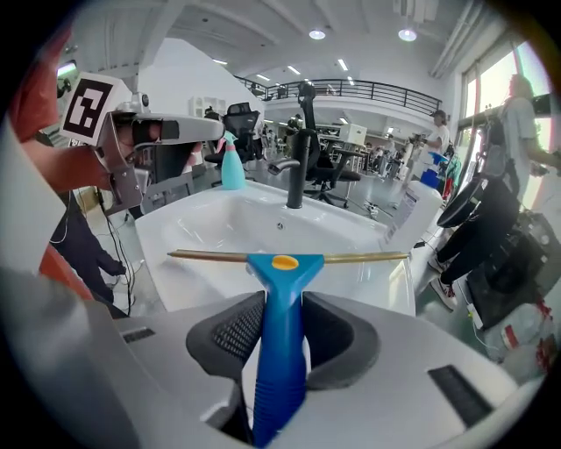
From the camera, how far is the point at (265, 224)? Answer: Its depth is about 389 millimeters.
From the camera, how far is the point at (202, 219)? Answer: Its depth is about 363 millimeters.
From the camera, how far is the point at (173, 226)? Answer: Its depth is about 297 millimeters.
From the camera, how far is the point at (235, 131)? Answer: Its depth is about 1622 millimeters.
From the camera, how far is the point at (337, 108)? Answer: Its depth is about 4259 millimeters.
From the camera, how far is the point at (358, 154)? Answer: Its depth is about 891 millimeters.
